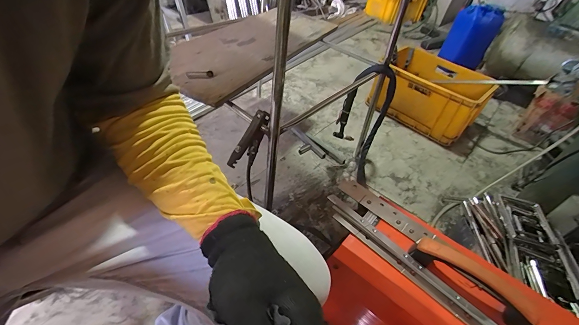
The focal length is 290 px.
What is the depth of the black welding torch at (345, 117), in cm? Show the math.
Opposite edges: (353, 90), (349, 140)
Physical size ≈ 19.6 cm
Size in the image = √((353 - 349)² + (140 - 90)²) = 50 px
Depth = focal length · physical size / size in the image = 290 · 19.6 / 50 = 113.7 cm
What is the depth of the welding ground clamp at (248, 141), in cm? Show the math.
Opposite edges: (266, 112), (233, 168)
Physical size ≈ 15.9 cm
Size in the image = √((266 - 233)² + (168 - 112)²) = 65 px
Depth = focal length · physical size / size in the image = 290 · 15.9 / 65 = 70.9 cm
